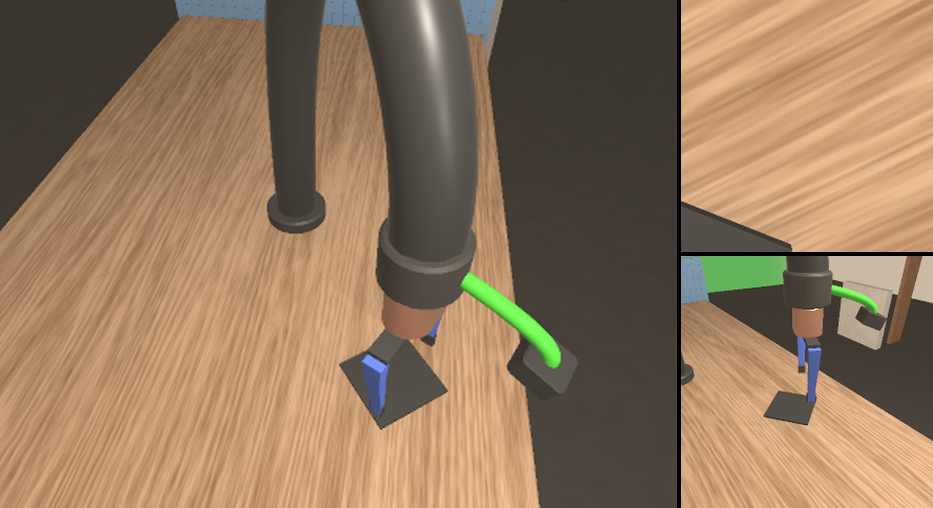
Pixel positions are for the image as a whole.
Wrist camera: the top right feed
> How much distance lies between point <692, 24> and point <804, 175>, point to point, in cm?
About 5.8 cm, straight-line.
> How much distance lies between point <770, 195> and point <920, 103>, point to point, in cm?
About 5.2 cm, straight-line.
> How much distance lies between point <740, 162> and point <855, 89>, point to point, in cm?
About 4.0 cm, straight-line.
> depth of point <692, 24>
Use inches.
Approximately 7.2 in.
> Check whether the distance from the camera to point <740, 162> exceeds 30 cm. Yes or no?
No.
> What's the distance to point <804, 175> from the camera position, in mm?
That's 204 mm.
